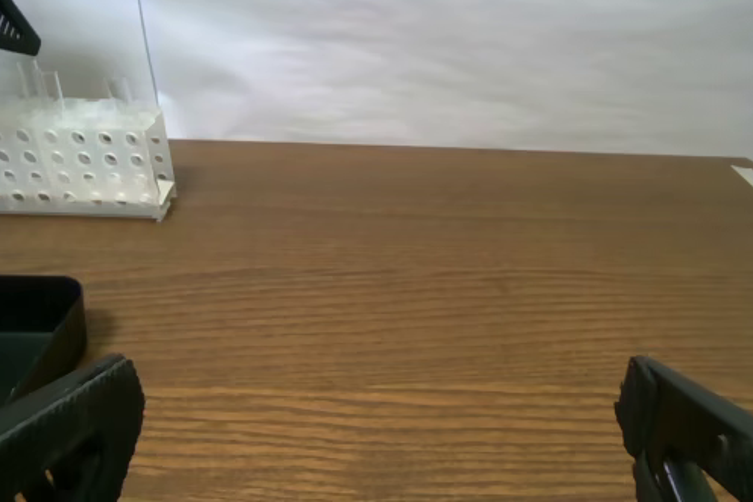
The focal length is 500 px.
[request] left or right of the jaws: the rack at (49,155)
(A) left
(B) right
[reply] A
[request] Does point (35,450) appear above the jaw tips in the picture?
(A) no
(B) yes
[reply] A
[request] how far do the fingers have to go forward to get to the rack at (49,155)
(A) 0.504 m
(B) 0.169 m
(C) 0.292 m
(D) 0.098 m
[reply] C
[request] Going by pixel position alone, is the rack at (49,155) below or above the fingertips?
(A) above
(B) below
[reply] A
